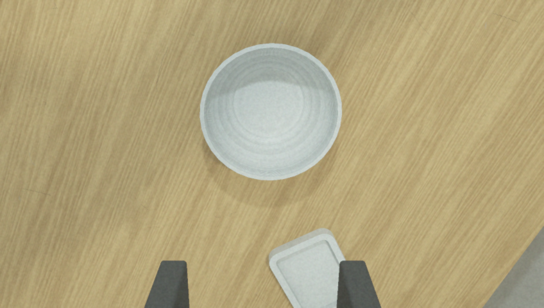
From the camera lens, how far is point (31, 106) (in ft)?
1.24

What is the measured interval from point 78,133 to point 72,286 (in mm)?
158

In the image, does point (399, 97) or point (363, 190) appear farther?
point (363, 190)

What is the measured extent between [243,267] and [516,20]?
32.5 cm

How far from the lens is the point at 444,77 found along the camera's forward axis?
1.291 feet

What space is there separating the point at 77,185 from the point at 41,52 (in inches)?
4.58

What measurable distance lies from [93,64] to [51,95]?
45 mm

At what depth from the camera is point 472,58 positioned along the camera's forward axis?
38.9 cm

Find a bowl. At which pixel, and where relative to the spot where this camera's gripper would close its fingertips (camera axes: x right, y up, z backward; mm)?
(271,111), offset (2, 75, -262)

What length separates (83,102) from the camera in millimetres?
380

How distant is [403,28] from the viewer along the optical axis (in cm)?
37.6

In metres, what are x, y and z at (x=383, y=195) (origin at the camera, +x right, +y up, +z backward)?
(0.105, -0.039, -0.432)

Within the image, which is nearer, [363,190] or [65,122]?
[65,122]

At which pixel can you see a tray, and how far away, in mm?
[308,269], 453 mm

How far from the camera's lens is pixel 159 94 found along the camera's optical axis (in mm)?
382

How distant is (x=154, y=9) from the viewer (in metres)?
0.36

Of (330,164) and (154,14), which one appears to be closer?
(154,14)

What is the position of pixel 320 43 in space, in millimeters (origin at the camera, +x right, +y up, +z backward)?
(39, 90, -376)

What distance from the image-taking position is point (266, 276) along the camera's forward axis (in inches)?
17.97
